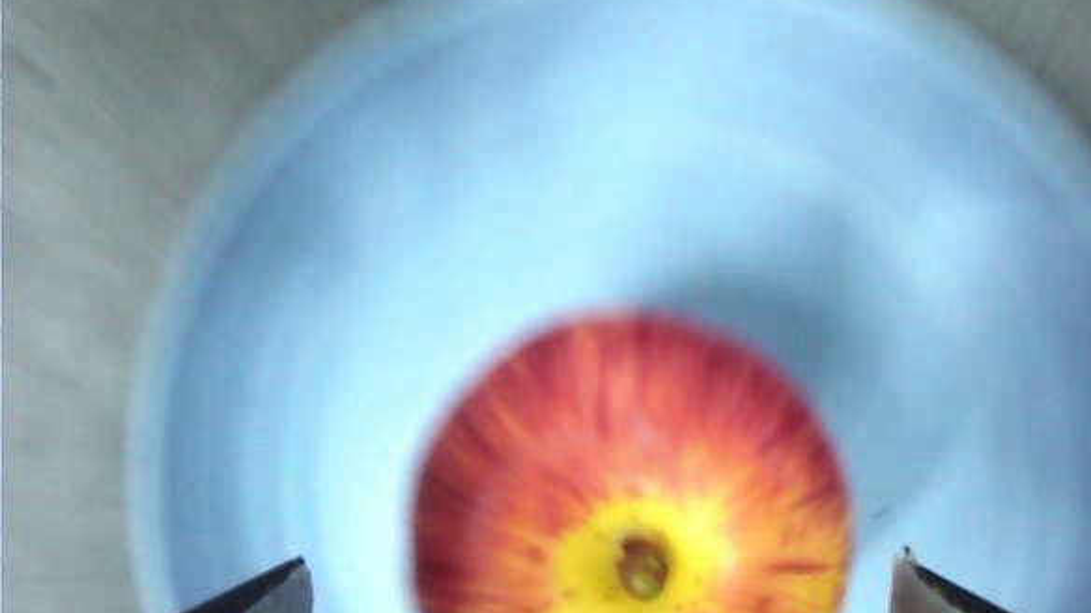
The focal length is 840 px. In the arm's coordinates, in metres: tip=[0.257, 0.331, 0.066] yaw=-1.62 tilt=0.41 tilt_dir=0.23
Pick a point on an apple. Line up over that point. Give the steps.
Apple: at (634, 544)
Going straight down, the gripper lands at: (612, 582)
Gap right in the picture ≈ 0.005 m
Gap up in the picture ≈ 0.008 m
Picture right, in the arm's axes = (cos(yaw), sin(yaw)) = (cos(-1.62), sin(-1.62)) = (-0.049, -0.999)
Picture up, in the arm's axes = (-sin(yaw), cos(yaw)) = (0.999, -0.049)
Move = gap right × picture right + gap up × picture up = 0.005 × (-0.049, -0.999) + 0.008 × (0.999, -0.049) = (0.008, -0.005) m
Goal = tip + move = (0.257, 0.331) + (0.008, -0.005) = (0.265, 0.326) m
Distance to move = √(0.008² + (-0.005)²) = 0.009 m
Lined up already (within 0.02 m)? 0.009 < 0.02, so yes
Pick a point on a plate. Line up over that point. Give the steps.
Plate: at (339, 219)
Going straight down, the gripper lands at: (612, 582)
Gap right in the picture ≈ -0.069 m
Gap up in the picture ≈ 0.072 m
Picture right, in the arm's axes = (cos(yaw), sin(yaw)) = (cos(-1.62), sin(-1.62)) = (-0.049, -0.999)
Picture up, in the arm's axes = (-sin(yaw), cos(yaw)) = (0.999, -0.049)
Move = gap right × picture right + gap up × picture up = -0.069 × (-0.049, -0.999) + 0.072 × (0.999, -0.049) = (0.075, 0.065) m
Goal = tip + move = (0.257, 0.331) + (0.075, 0.065) = (0.332, 0.396) m
Distance to move = √(0.075² + 0.065²) = 0.099 m
Lined up already (within 0.02 m)? 0.099 ≥ 0.02, so no
